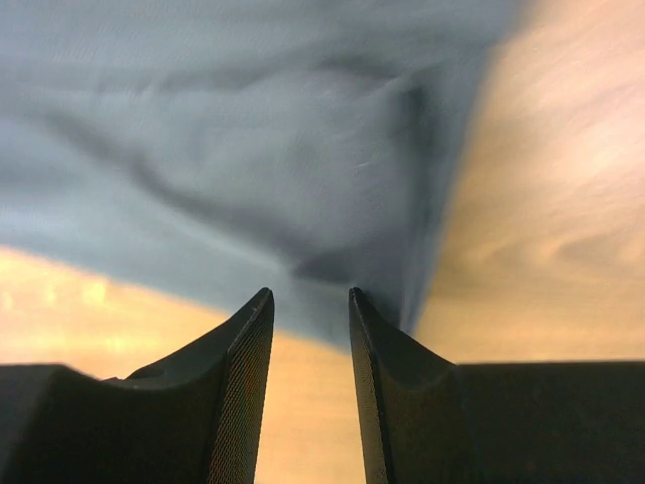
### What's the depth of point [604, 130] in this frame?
Roughly 4.0 inches from the viewpoint.

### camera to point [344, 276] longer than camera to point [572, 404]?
yes

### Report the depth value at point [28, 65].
Its depth is about 5.8 inches.

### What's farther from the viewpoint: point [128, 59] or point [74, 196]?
That's point [74, 196].

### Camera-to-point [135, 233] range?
Depth: 7.1 inches.

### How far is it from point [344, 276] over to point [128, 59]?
Roughly 4.3 inches in a straight line.

